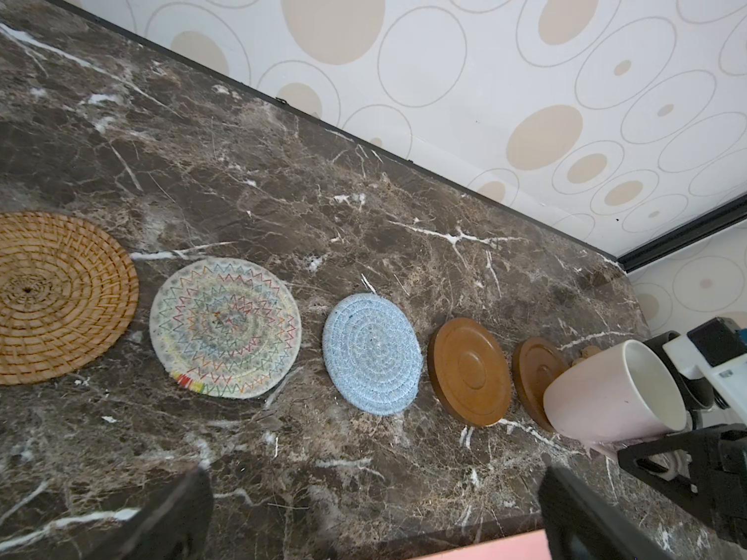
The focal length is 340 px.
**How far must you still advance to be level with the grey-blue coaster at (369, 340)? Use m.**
~0.201 m

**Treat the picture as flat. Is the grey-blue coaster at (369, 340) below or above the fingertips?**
above

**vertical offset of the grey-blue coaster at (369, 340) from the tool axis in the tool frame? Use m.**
0.084 m down

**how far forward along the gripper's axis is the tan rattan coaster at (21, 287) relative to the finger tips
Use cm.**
~12.6 cm

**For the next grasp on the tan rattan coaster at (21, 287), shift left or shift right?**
left

